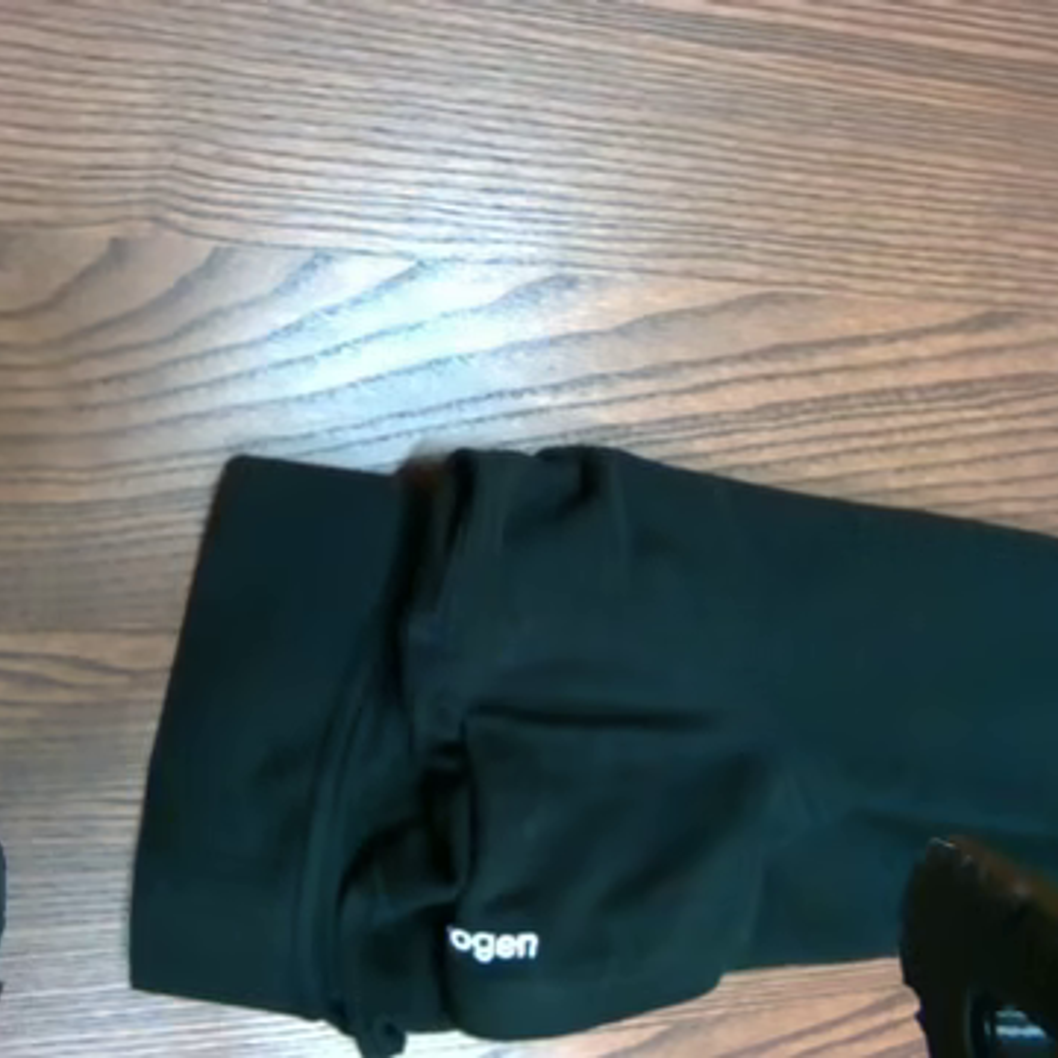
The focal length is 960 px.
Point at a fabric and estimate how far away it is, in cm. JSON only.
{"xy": [603, 695], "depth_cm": 33.6}
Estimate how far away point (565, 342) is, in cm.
32.9
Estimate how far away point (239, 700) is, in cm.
31.0
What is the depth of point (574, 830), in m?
0.337
